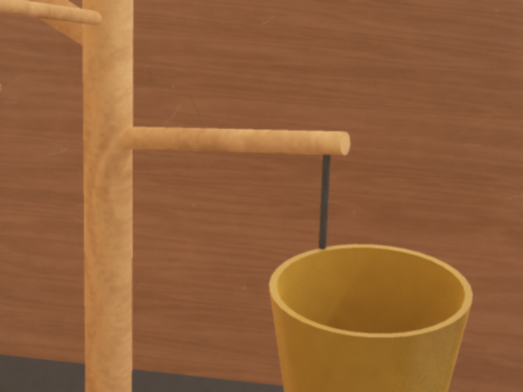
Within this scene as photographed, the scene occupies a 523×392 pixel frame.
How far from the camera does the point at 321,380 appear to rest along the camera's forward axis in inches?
31.40

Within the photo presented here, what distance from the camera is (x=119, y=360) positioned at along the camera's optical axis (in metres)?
0.914

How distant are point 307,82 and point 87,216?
1.437 feet

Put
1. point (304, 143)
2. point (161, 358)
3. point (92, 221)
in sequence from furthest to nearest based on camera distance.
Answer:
point (161, 358) → point (92, 221) → point (304, 143)

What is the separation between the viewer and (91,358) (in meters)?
0.915

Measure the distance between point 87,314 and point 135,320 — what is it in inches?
19.32

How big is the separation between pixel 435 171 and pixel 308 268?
0.482m

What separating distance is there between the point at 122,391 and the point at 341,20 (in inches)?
16.92

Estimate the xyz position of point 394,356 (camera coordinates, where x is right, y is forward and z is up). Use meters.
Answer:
(0.052, 0.785, -0.063)

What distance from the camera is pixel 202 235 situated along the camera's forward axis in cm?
136.2

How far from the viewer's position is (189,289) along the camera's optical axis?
138.1 cm

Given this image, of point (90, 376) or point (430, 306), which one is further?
point (90, 376)

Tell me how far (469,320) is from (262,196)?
0.537ft

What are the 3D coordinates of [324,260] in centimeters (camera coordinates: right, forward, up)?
(2.6, 84.8, -2.7)

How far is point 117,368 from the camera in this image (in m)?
0.915

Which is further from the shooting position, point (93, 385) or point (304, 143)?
point (93, 385)

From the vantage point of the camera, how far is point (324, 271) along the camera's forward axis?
84.9 centimetres

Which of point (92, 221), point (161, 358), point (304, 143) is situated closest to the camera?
point (304, 143)

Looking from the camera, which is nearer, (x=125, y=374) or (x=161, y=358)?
(x=125, y=374)

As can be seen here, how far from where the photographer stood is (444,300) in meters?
0.837

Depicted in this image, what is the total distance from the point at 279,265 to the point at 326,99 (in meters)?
0.127

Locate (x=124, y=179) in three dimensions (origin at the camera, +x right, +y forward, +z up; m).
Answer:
(-0.060, 0.879, 0.007)

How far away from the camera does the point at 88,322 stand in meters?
0.909
